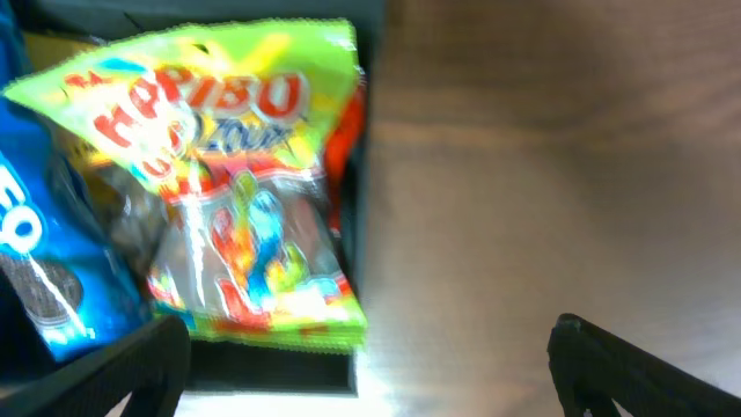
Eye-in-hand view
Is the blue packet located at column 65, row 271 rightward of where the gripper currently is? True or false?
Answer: False.
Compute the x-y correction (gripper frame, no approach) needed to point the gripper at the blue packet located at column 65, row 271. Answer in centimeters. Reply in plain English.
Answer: To line the gripper up with the blue packet located at column 65, row 271 in its own frame, it should move 13.8 cm to the left and 2.6 cm down.
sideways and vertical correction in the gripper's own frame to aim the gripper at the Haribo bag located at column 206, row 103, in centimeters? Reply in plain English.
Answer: To line the gripper up with the Haribo bag located at column 206, row 103 in its own frame, it should move 7.0 cm to the left and 4.4 cm up.
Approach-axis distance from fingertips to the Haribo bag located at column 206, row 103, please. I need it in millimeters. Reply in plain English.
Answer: In the gripper's forward direction, the gap from the tips to the Haribo bag located at column 206, row 103 measures 93 mm.
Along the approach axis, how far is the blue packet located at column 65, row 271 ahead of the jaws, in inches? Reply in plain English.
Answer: The fingertips would come level with the blue packet located at column 65, row 271 after a forward move of 2.7 in.
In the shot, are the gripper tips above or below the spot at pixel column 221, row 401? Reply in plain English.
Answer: The gripper tips appear above the spot at pixel column 221, row 401 in the shot.
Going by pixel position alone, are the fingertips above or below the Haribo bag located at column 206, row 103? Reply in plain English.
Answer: In the photo, the fingertips are below the Haribo bag located at column 206, row 103.
